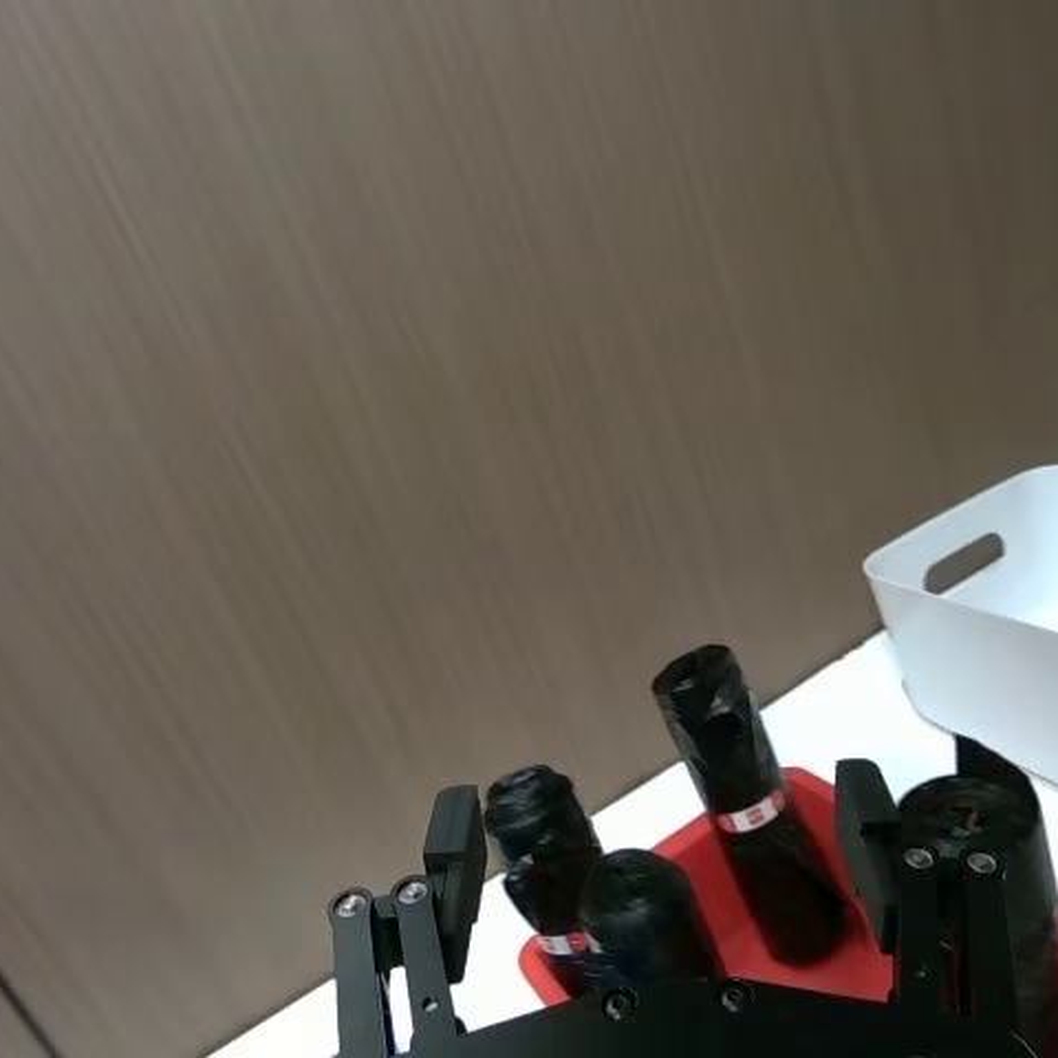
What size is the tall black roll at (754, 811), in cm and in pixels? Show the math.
Actual size ≈ 16.2 cm
Edges: (685, 654), (819, 956)
Apparent size = √((819 - 685)² + (956 - 654)²) = 330 px
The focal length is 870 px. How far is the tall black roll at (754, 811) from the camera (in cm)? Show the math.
Distance from the camera = focal length · actual size / apparent size = 870 · 16.2 / 330 = 42.7 cm
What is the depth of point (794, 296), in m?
0.63
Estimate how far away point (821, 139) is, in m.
0.62
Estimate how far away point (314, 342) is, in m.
0.48
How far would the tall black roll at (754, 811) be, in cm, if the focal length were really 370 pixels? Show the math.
Distance from the camera = focal length · actual size / apparent size = 370 · 16.2 / 330 = 18.2 cm
